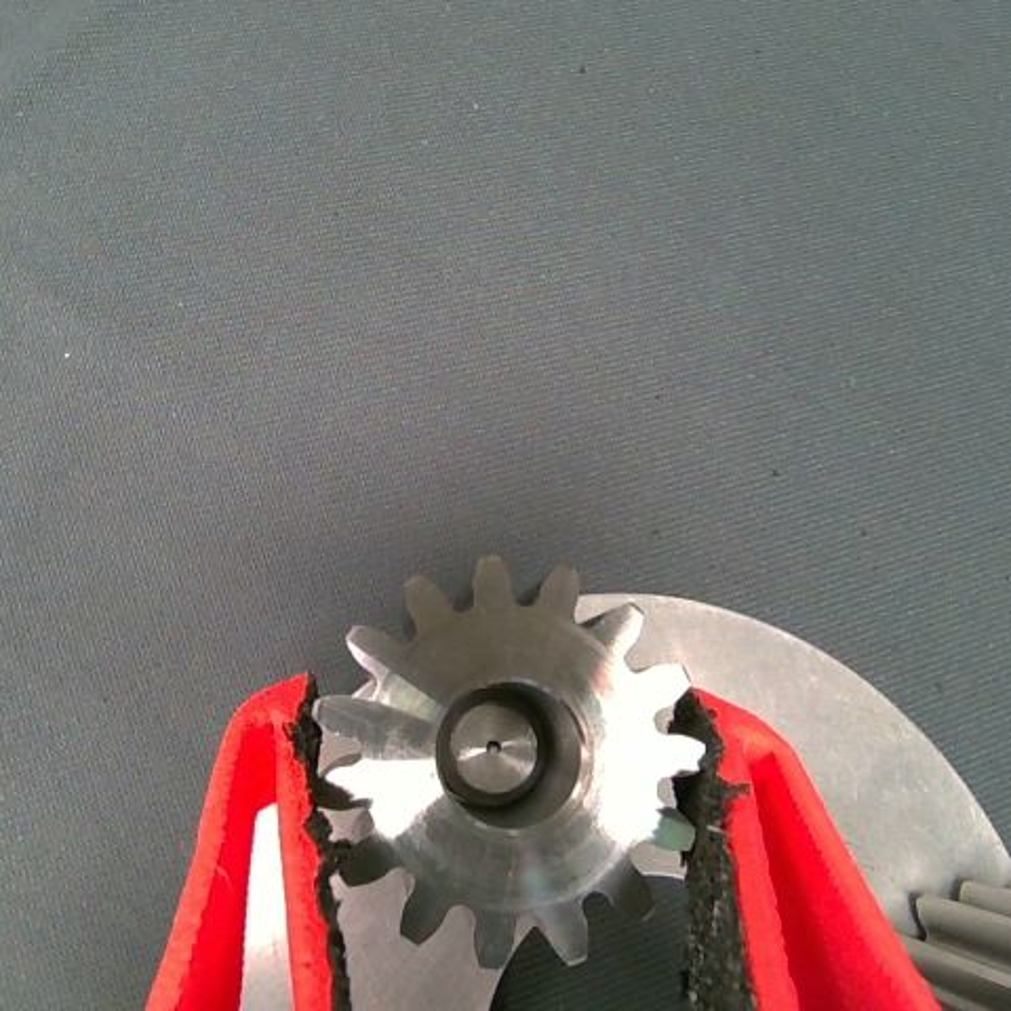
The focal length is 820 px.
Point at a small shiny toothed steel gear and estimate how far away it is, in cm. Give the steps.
Location: (517, 763)
Edges: (483, 559), (539, 929)
Apparent span = √((539 - 483)² + (929 - 559)²) = 374 px
True span ≈ 3.8 cm
Distance from the camera = focal length × true span / apparent span = 820 × 3.8 / 374 = 8.3 cm
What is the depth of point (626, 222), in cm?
15.3
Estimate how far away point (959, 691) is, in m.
0.142
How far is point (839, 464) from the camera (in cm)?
14.8
